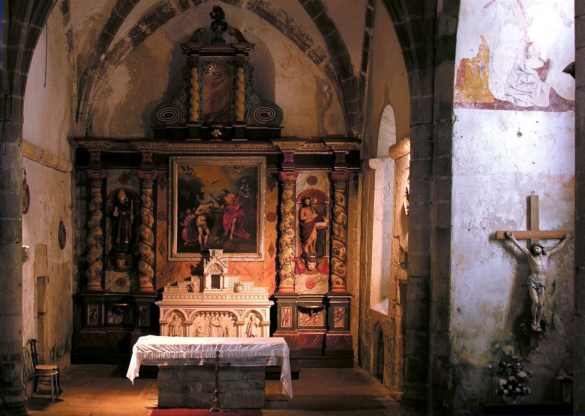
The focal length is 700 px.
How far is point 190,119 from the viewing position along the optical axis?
44.1ft

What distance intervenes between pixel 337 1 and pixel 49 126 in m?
5.58

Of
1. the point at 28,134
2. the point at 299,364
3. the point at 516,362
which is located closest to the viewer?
the point at 516,362

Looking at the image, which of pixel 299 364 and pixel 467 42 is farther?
pixel 299 364

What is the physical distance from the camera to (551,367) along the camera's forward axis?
29.5 feet

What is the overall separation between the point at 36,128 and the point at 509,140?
7185 millimetres

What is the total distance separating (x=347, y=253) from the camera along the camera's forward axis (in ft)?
44.9

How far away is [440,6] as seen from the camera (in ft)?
29.6

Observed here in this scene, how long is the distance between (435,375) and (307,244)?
5.08 m

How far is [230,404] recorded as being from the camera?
9867 mm

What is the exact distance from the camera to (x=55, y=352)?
1217 centimetres

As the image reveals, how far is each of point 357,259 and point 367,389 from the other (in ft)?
9.92

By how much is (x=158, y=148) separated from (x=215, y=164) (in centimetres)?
112

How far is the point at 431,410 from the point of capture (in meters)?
8.88

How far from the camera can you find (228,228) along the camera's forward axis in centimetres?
1350

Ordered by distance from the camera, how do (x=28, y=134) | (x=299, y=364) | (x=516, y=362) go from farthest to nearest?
(x=299, y=364) > (x=28, y=134) > (x=516, y=362)

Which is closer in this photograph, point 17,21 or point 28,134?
point 17,21

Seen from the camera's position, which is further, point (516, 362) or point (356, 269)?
point (356, 269)

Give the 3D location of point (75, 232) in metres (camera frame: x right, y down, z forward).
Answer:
(-4.15, 0.48, 13.41)

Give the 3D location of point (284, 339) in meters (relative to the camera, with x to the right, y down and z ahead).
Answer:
(-0.14, 2.18, 11.65)

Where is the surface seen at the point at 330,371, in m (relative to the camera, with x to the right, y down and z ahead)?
(0.69, 3.01, 12.95)

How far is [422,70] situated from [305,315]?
235 inches

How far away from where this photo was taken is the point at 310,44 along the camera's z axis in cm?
1371
